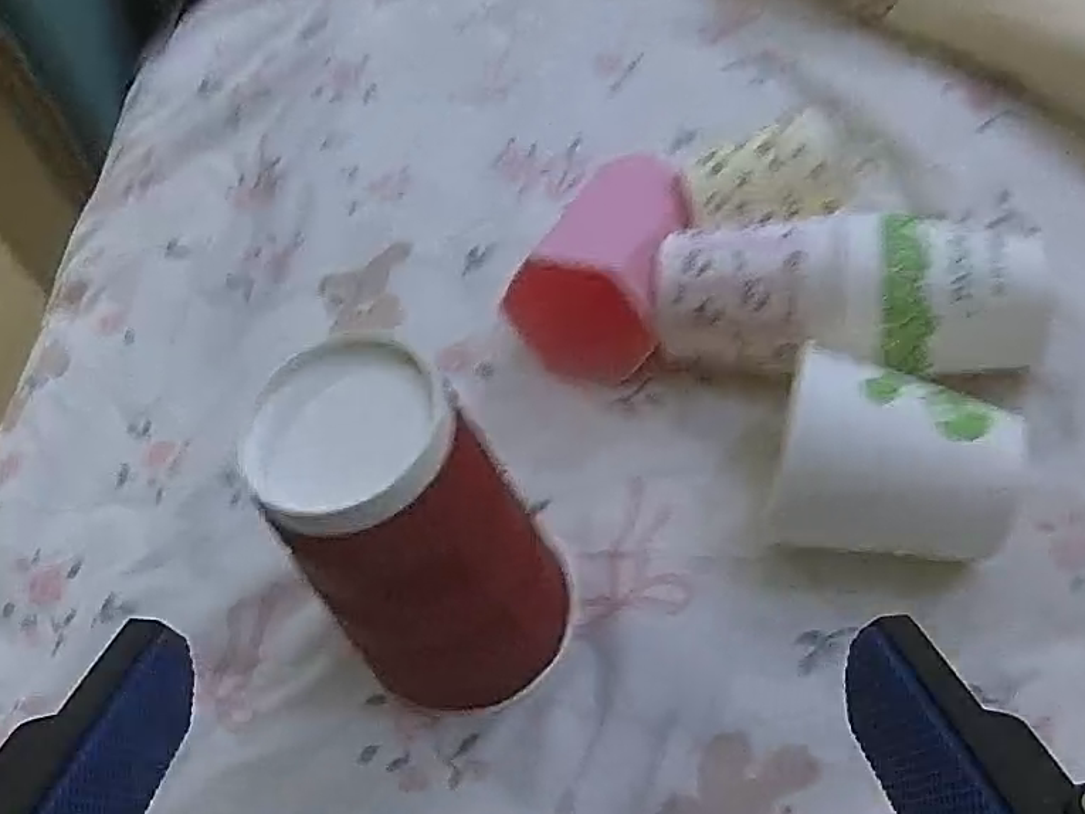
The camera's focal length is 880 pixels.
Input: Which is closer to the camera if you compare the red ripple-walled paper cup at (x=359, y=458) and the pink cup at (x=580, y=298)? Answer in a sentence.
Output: Measured from the camera, the closer of the red ripple-walled paper cup at (x=359, y=458) and the pink cup at (x=580, y=298) is the red ripple-walled paper cup.
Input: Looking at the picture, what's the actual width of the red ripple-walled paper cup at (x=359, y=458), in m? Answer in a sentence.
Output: To grasp the red ripple-walled paper cup at (x=359, y=458), the gripper must open about 0.063 m.
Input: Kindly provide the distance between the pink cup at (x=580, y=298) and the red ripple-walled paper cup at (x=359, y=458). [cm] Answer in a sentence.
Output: Taking depth into account, the pink cup at (x=580, y=298) and the red ripple-walled paper cup at (x=359, y=458) are 15.1 cm apart.
